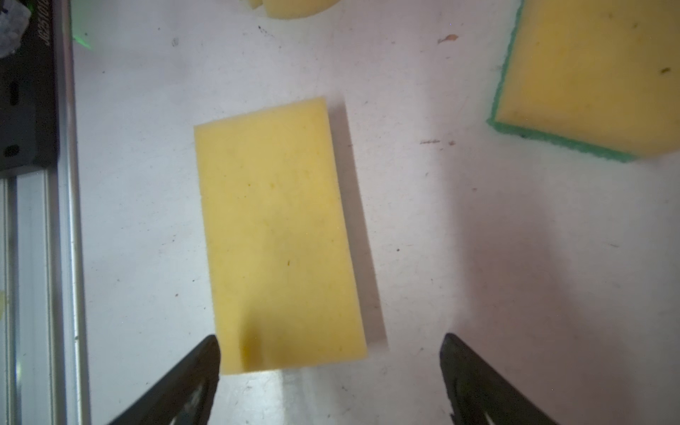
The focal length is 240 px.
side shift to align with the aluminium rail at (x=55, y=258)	171mm to the left
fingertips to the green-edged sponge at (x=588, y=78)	158mm
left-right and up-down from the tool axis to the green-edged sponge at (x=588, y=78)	115mm to the right, then 90mm up
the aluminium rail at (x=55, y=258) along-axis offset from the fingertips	56mm
